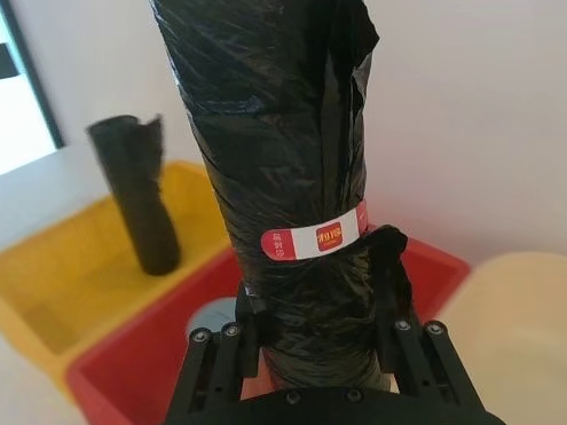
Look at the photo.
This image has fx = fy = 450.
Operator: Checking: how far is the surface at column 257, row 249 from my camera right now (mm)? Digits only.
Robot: 136
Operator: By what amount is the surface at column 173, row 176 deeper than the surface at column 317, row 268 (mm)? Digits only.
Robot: 432
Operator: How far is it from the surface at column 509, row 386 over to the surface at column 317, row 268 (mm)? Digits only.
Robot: 261
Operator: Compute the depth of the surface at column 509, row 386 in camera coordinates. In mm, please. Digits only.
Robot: 320
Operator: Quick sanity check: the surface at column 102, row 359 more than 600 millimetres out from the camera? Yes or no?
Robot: No.
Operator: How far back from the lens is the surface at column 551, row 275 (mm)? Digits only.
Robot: 334
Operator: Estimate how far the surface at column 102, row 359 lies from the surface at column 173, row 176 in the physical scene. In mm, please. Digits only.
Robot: 296
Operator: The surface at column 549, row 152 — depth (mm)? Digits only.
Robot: 324
